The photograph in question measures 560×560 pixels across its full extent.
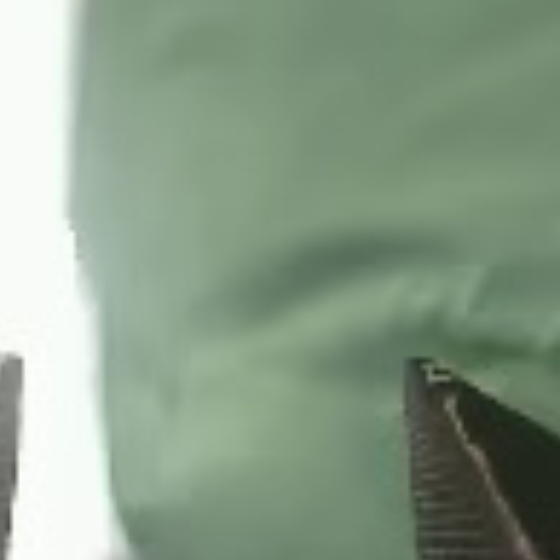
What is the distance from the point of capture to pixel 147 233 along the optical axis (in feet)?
0.91

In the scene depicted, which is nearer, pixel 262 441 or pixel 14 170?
pixel 14 170

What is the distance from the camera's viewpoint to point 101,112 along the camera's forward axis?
0.25m

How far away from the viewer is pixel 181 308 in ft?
0.98

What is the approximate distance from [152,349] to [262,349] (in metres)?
0.03

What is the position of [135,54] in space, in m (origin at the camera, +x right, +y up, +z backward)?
(-0.026, 0.040, -0.244)

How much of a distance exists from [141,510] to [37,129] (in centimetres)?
12.7

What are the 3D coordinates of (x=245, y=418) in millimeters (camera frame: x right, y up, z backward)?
(-8, -33, -334)

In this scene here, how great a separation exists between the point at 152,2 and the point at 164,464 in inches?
5.19

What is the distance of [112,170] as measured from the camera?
0.852 feet

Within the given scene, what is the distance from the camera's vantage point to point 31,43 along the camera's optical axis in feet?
0.76

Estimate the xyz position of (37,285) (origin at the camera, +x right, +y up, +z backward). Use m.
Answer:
(-0.047, -0.001, -0.270)

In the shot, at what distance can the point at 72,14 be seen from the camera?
231mm

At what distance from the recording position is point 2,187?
9.79 inches

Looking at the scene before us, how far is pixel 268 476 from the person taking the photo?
1.165 ft

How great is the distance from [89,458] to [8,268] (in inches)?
2.67

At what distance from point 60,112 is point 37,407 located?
0.247ft

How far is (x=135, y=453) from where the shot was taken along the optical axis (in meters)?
0.32

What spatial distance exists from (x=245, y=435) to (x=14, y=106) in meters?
0.13
